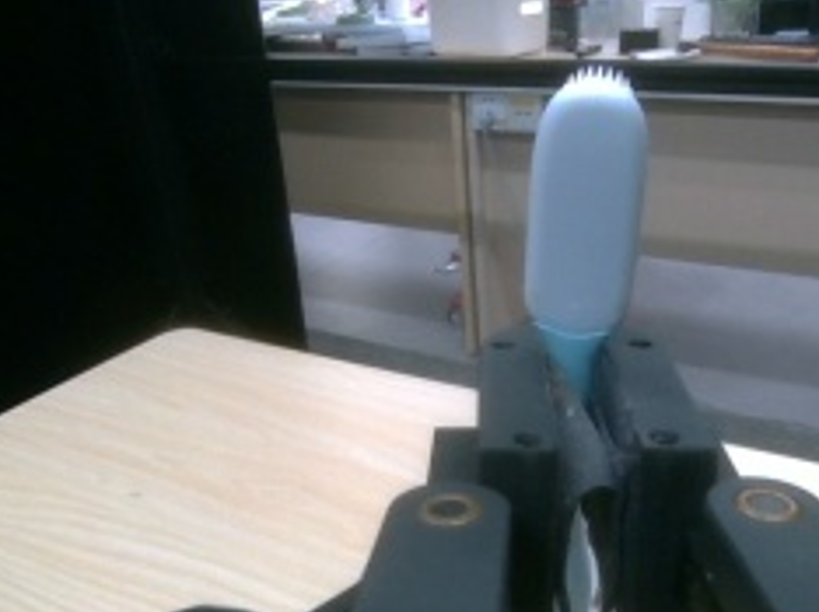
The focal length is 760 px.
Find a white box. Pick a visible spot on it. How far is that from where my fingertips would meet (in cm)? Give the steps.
Where the fingertips would meet: at (556, 379), depth ≈ 11.2 cm
White box: at (488, 15), depth ≈ 152.5 cm
Forward = object depth − fingertip depth = 152.5 − 11.2 = 141.3 cm
Right of the fingertips ≈ -2.5 cm
Down from the fingertips ≈ -64.9 cm
Total distance = √(forward² + right² + down²) = √(141.3² + (-2.5)² + (-64.9)²) = 155.5 cm
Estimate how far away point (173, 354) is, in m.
0.651
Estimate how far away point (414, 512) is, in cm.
7.1
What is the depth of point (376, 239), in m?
2.725
